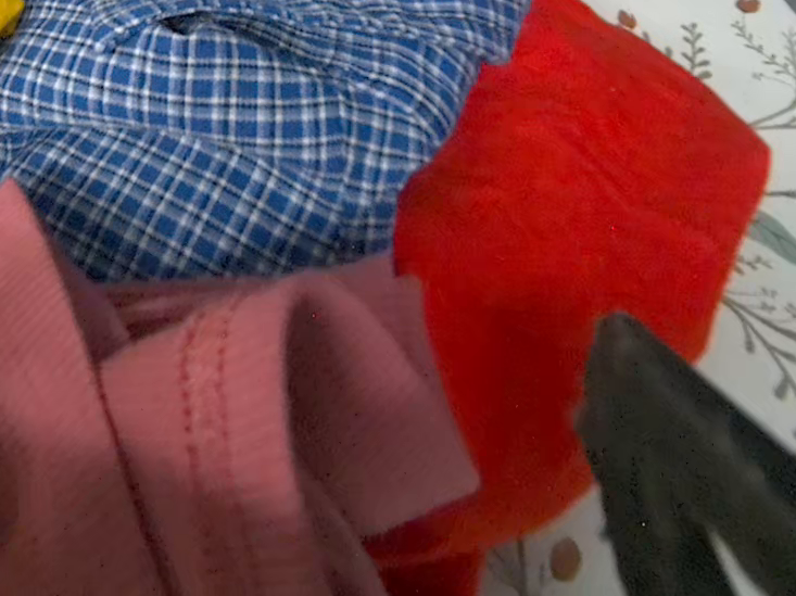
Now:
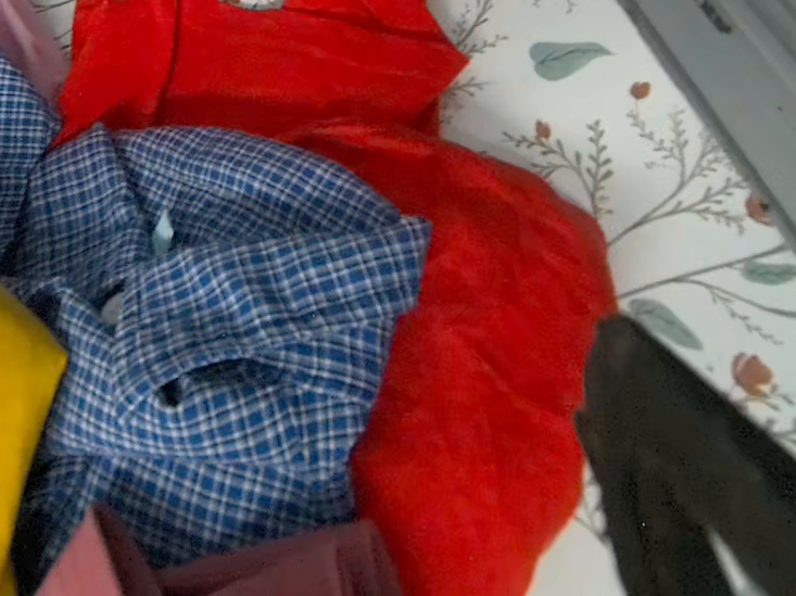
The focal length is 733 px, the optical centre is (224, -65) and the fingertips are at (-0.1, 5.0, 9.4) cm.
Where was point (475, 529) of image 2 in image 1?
[568, 319]
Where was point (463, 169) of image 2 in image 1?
out of view
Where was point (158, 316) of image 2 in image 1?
out of view
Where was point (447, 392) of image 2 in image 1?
[533, 179]
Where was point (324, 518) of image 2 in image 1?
[359, 244]
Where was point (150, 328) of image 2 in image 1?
out of view
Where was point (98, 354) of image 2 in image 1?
[71, 1]
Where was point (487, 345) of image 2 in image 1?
[587, 145]
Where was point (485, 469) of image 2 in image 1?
[585, 261]
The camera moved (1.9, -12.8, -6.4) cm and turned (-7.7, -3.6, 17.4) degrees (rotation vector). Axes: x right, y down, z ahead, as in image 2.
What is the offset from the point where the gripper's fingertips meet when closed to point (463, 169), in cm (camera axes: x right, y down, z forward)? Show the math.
In image 1: out of view, so can't triangulate
Depth by eye ≈ 28.1 cm
Right of the camera ≈ 9.2 cm
Down from the camera ≈ 8.5 cm
From the fingertips = (right, down, depth) - fingertips = (9.2, 8.5, 28.1) - (-0.1, 5.0, 9.4) = (9.3, 3.5, 18.7) cm
Would closing now pinch that exact spot? no
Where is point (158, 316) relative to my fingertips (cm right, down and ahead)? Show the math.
In image 1: out of view, so can't triangulate
Depth by eye ≈ 24.0 cm
Right of the camera ≈ -2.2 cm
Down from the camera ≈ 11.7 cm
From the fingertips = (right, down, depth) - fingertips = (-2.2, 11.7, 24.0) - (-0.1, 5.0, 9.4) = (-2.1, 6.7, 14.6) cm
Would closing now pinch that exact spot? no
